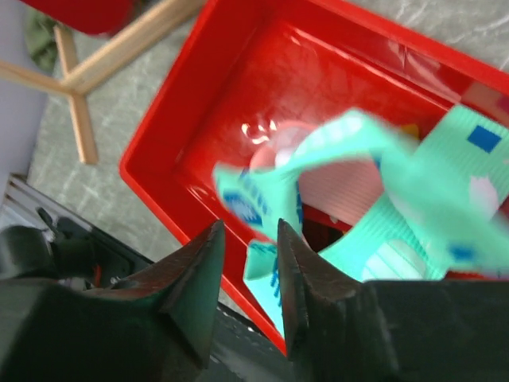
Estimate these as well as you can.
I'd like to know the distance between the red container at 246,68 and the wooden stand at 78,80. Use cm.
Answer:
30.9 centimeters
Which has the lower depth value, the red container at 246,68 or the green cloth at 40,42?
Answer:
the red container
